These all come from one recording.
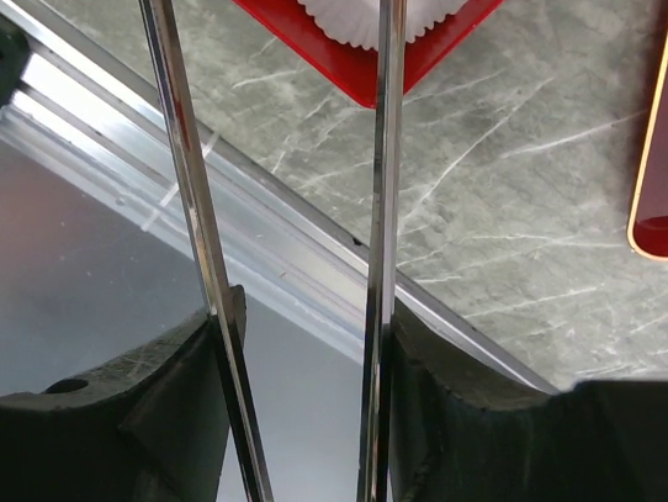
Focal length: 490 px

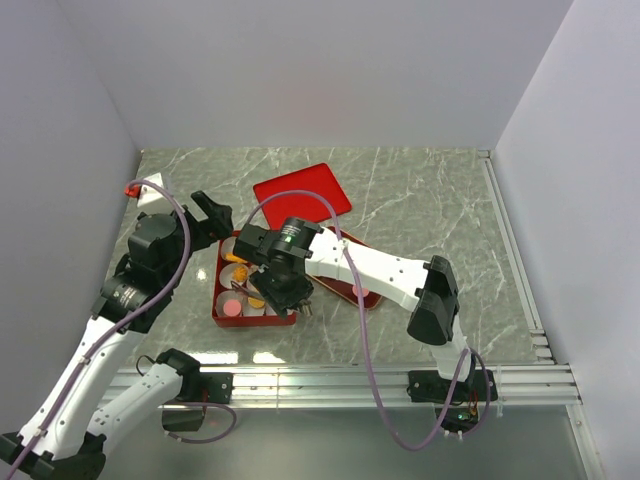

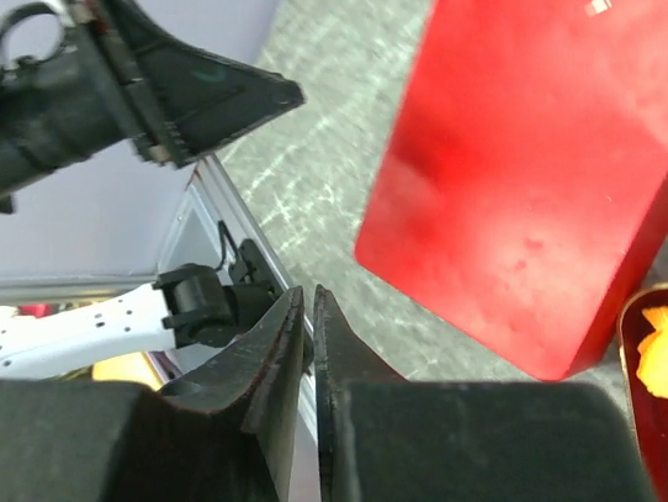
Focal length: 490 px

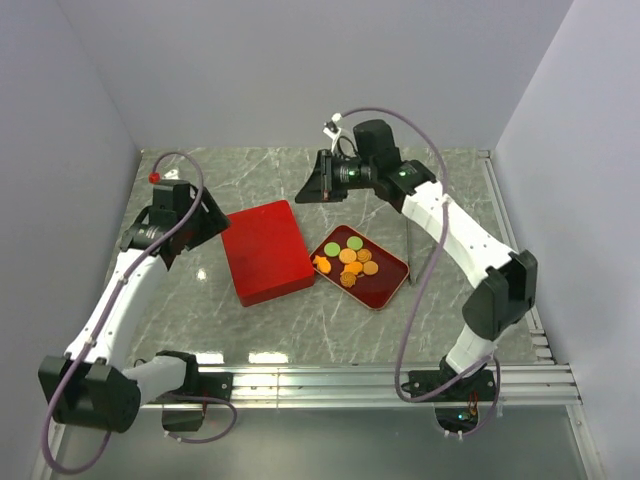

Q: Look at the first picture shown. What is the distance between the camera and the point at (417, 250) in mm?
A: ~328 mm
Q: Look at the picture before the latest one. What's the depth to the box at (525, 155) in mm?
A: ~320 mm
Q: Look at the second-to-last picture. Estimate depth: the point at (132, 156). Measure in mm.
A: ~711 mm
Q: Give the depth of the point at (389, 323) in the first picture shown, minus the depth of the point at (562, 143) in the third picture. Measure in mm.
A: -192 mm
